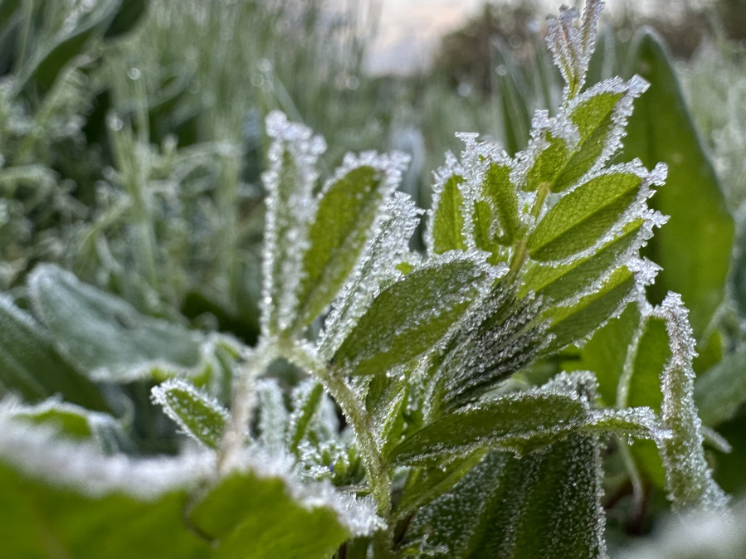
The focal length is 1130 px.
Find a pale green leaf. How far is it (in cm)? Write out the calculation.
Location: (286, 216)
Endpoints: (276, 330), (293, 123)
Size in pixels = sqrt((293 - 276)^2 + (330 - 123)^2) = 208 px
True size: about 1.7 cm
Depth = focal length * true size / size in pixels = 1130 * 1.7 / 208 = 9.2 cm
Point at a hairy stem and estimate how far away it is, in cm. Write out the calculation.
Location: (350, 415)
Endpoints: (300, 343), (390, 508)
Size in pixels = sqrt((390 - 300)^2 + (508 - 343)^2) = 188 px
True size: about 1.7 cm
Depth = focal length * true size / size in pixels = 1130 * 1.7 / 188 = 10.2 cm
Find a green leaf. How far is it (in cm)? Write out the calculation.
Location: (680, 189)
Endpoints: (644, 31), (704, 335)
Size in pixels = sqrt((704 - 644)^2 + (335 - 31)^2) = 310 px
True size: about 4.9 cm
Depth = focal length * true size / size in pixels = 1130 * 4.9 / 310 = 17.9 cm
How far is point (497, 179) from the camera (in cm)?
11.5
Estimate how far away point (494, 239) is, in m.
0.120
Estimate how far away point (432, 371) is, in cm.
12.0
